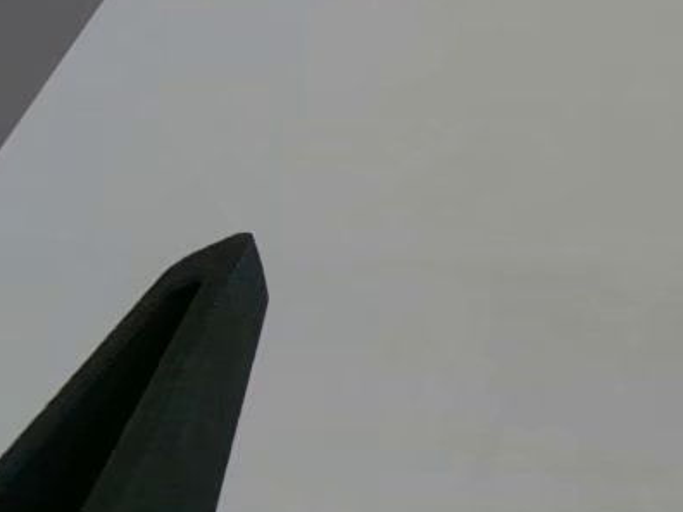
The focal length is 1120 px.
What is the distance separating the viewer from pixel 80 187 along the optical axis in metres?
0.445

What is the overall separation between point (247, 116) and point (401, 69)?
0.220 ft

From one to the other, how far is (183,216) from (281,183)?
37mm

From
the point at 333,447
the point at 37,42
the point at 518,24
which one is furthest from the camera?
the point at 37,42

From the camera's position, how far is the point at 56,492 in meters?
0.094

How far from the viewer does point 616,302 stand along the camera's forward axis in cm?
36.9

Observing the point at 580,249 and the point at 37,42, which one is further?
the point at 37,42

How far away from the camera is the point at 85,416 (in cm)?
9.8

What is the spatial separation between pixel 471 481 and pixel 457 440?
0.052ft

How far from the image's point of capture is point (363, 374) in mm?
360

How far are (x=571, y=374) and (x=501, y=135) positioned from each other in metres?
0.130

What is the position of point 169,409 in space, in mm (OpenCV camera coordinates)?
(-13, 13, 97)

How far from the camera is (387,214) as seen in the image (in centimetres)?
41.6

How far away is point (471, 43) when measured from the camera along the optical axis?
0.493m

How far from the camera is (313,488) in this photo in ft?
1.086

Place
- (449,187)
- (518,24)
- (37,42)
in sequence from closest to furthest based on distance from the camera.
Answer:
(449,187) → (518,24) → (37,42)

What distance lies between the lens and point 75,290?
404 millimetres

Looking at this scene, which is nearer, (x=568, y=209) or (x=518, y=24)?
(x=568, y=209)

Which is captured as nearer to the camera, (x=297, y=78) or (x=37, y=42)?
(x=297, y=78)

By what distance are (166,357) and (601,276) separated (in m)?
0.295

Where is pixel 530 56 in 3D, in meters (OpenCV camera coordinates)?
(0.082, -0.087, 0.482)

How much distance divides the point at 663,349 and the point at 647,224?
6.1 cm

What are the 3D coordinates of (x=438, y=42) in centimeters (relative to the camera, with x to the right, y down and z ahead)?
(4.4, -9.4, 49.8)
